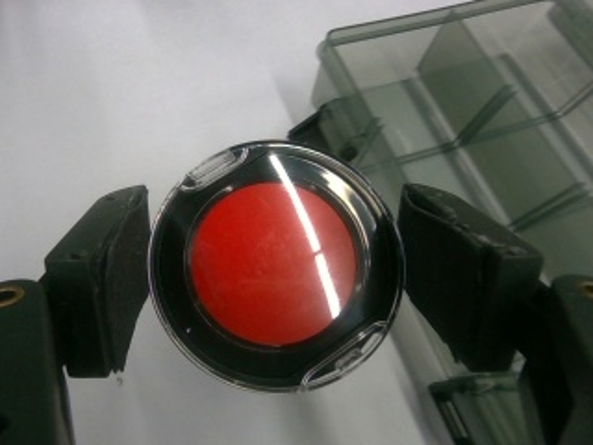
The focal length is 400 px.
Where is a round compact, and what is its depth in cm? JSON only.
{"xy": [275, 253], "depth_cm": 8.5}
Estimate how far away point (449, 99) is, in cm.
19.8
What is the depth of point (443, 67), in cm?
19.6
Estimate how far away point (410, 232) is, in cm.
9.5
